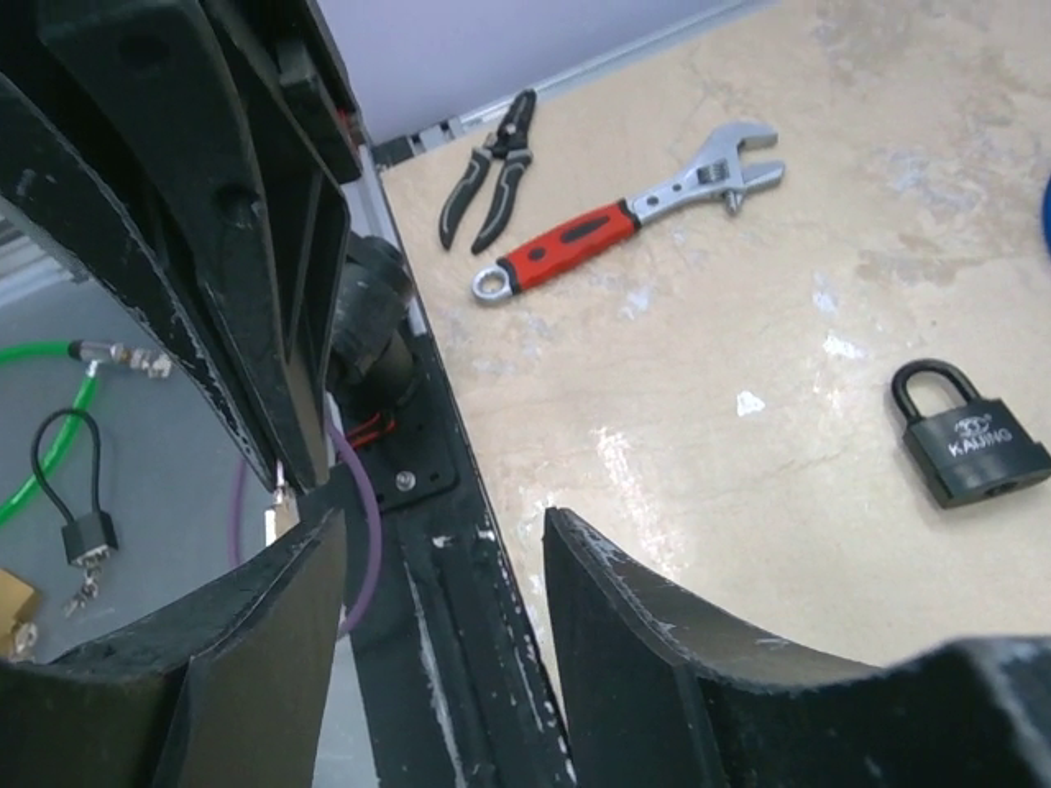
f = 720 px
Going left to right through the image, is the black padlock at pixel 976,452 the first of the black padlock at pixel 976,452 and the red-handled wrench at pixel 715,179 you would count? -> No
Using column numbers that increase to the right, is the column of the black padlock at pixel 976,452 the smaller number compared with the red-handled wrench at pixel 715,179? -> No
